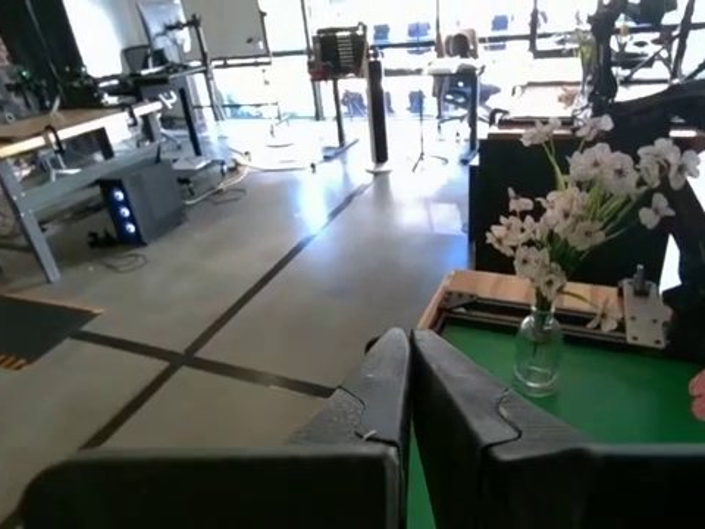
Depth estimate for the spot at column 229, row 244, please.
The distance from the camera to the spot at column 229, row 244 is 3.26 m.
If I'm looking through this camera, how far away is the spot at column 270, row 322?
The spot at column 270, row 322 appears at a camera distance of 2.39 m.
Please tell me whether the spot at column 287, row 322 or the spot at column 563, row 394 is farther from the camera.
Of the spot at column 287, row 322 and the spot at column 563, row 394, the more remote from the camera is the spot at column 287, row 322.
